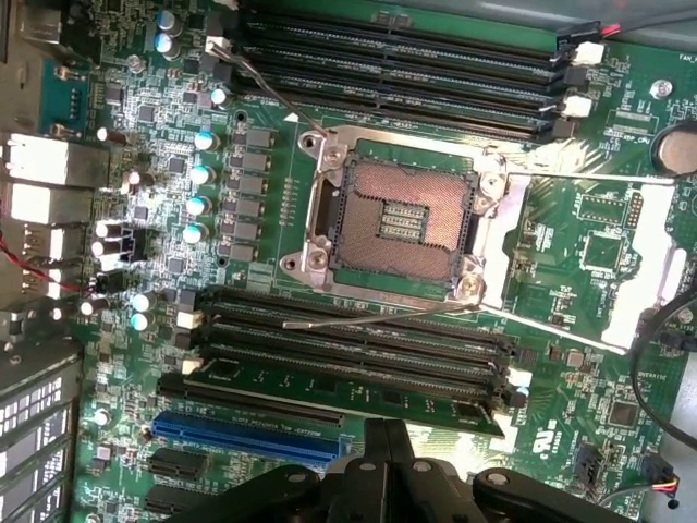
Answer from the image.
Query: Suppose the image is mirrored so that its top and bottom trade places. Is the motherboard at (566, 274) then on the right or left side?
Result: Right.
Query: For someone being photographed and looking back at this camera, is the motherboard at (566, 274) on their right or left?
Result: Left.
